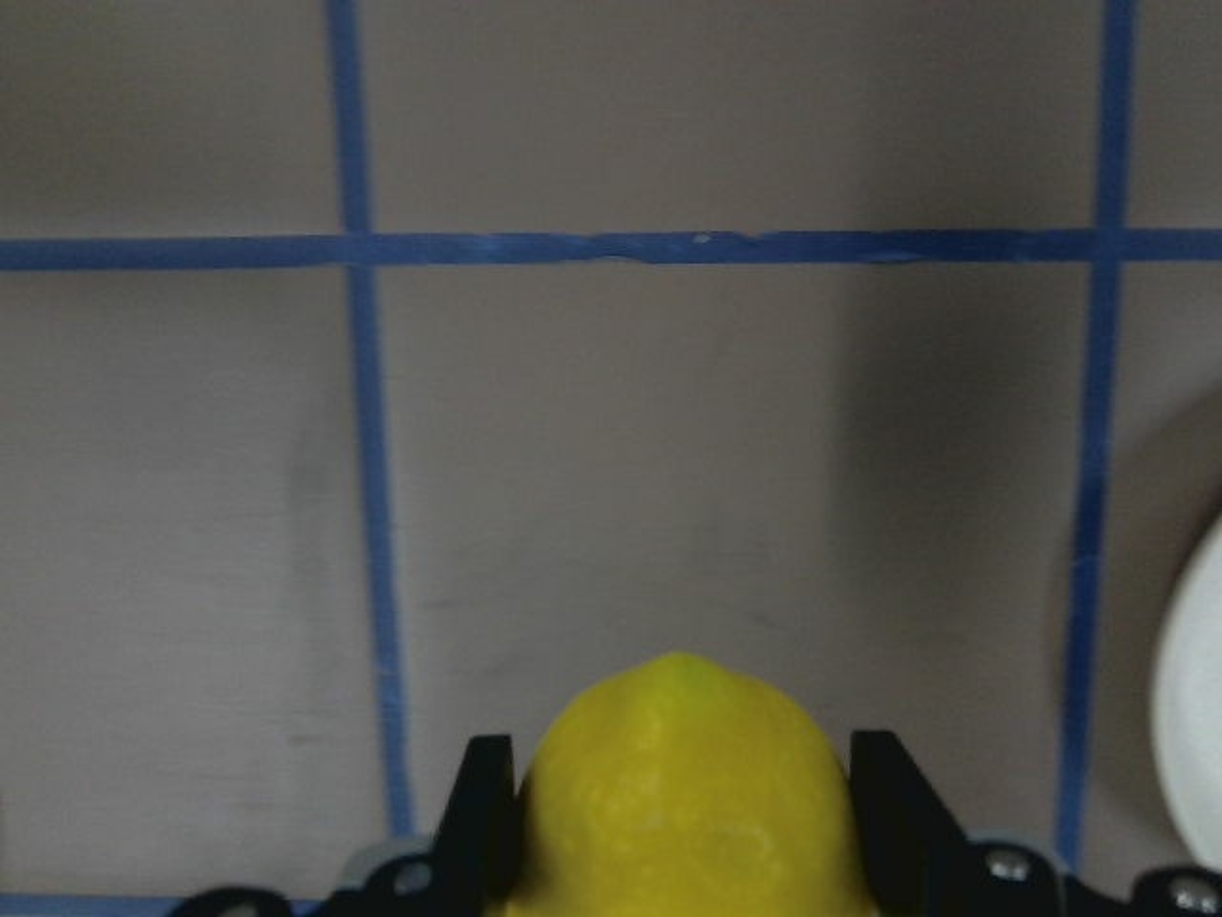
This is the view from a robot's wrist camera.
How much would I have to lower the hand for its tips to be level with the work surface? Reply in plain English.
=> The drop is 0.144 m.
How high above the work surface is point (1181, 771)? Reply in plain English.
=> Its height is 0.017 m.
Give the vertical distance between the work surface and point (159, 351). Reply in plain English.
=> Its height is 0.000 m.
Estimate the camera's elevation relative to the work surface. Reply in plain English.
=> The camera is at 0.291 m.
